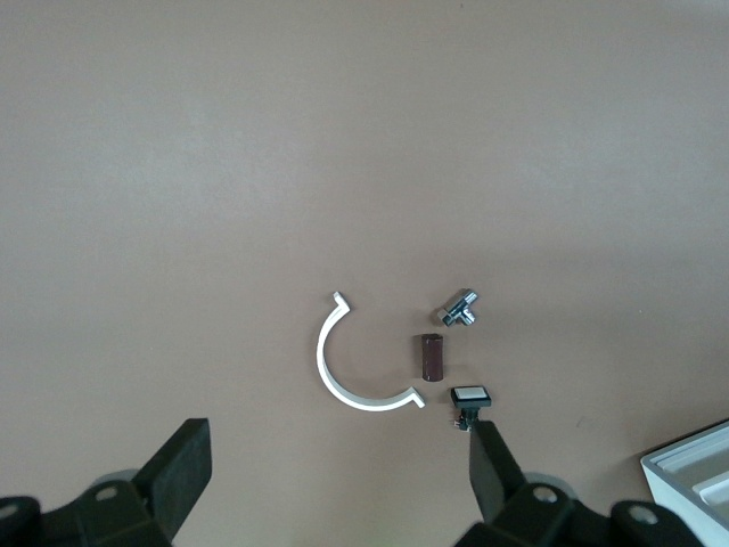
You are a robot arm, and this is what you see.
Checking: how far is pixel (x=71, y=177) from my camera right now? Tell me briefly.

From the viewpoint of this photo, pixel (x=71, y=177) is 0.565 metres away.

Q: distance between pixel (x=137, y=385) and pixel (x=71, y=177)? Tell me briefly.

The straight-line distance between pixel (x=137, y=385) and pixel (x=71, y=177) is 0.292 metres.

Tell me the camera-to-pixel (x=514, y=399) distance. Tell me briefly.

Relative to the camera, pixel (x=514, y=399) sits at a depth of 0.646 metres.

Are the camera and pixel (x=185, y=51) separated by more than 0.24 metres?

Yes.

